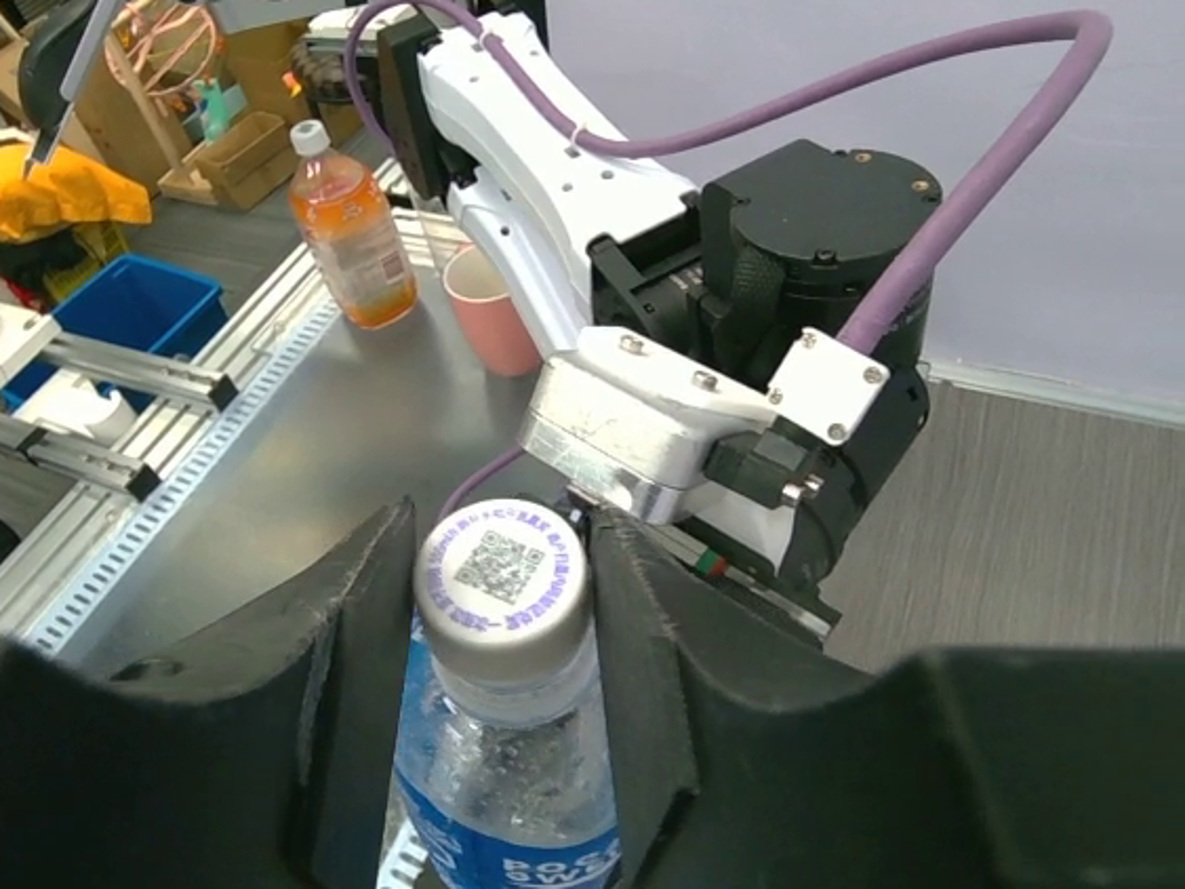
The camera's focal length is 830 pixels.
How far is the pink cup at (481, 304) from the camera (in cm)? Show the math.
Physical span ≈ 11.8 cm
Opposite edges: (456, 253), (516, 374)
Apparent span = √((516 − 456)² + (374 − 253)²) = 135 px
Depth = focal length × physical span ÷ apparent span = 830 × 11.8 ÷ 135 = 72.5 cm
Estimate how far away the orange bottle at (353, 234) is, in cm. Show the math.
Physical span ≈ 20.1 cm
Opposite edges: (298, 124), (395, 318)
Apparent span = √((395 − 298)² + (318 − 124)²) = 217 px
Depth = focal length × physical span ÷ apparent span = 830 × 20.1 ÷ 217 = 76.9 cm
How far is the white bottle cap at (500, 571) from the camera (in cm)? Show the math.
Physical span ≈ 3.0 cm
Opposite edges: (494, 500), (510, 688)
Apparent span = √((510 − 494)² + (688 − 500)²) = 189 px
Depth = focal length × physical span ÷ apparent span = 830 × 3.0 ÷ 189 = 13.2 cm
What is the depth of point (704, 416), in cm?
17.3
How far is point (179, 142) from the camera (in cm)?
264.0
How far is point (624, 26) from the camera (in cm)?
63.8
